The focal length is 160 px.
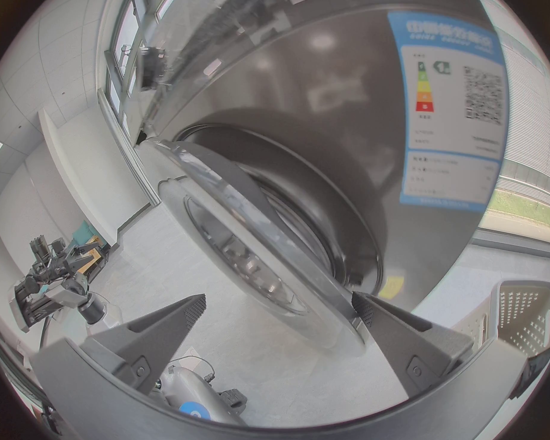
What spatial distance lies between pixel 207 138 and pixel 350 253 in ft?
0.639

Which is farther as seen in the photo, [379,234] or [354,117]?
[379,234]

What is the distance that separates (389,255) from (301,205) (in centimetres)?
9.5

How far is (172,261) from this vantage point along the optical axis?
1151 millimetres

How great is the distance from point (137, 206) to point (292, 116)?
3.883 meters

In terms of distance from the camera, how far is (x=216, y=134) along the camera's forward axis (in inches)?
5.27

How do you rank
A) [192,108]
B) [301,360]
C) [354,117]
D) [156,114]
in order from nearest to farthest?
[354,117] → [192,108] → [156,114] → [301,360]

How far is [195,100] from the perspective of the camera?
111mm

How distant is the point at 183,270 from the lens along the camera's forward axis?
101.4cm

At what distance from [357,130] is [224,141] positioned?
0.117 meters

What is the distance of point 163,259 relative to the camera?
1.207 meters

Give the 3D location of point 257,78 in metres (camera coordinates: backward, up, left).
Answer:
(-0.076, 0.090, 0.011)

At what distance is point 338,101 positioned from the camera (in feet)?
0.220

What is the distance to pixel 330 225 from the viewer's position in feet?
0.472

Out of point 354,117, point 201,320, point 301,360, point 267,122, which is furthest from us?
point 201,320

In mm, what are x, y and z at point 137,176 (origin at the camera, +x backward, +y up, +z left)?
(-2395, 864, 2737)

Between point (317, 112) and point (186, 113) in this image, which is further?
point (186, 113)

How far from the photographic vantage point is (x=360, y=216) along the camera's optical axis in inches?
4.47

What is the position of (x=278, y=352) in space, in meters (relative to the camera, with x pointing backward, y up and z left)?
(-0.483, -0.505, -0.012)

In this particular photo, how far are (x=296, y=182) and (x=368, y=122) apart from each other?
7.3 cm

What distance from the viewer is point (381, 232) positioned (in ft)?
0.362

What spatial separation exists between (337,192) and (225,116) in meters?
0.110
